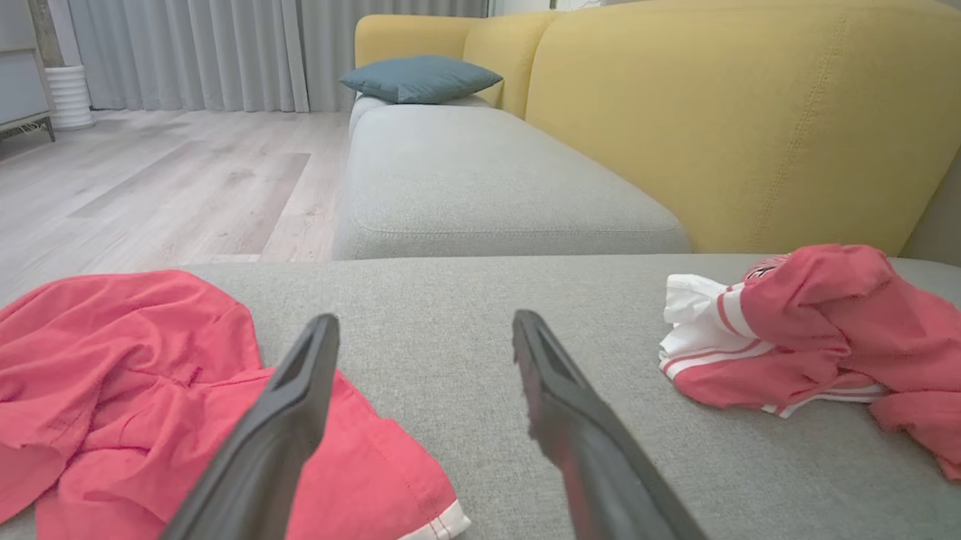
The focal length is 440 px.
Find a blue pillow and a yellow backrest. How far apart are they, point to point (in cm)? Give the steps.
Blue pillow: at (425, 79), depth ≈ 160.1 cm
Yellow backrest: at (774, 106), depth ≈ 58.2 cm
Offset across the image ≈ 69.5 cm
Depth offset = 160.1 − 58.2 = 101.9 cm
Distance = √(offset across the image² + depth offset²) = √(69.5² + 101.9²) = 123.3 cm
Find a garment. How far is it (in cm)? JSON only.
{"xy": [74, 419], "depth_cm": 21.7}
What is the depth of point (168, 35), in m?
3.149
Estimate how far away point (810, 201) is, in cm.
59.8
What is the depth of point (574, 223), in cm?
65.7
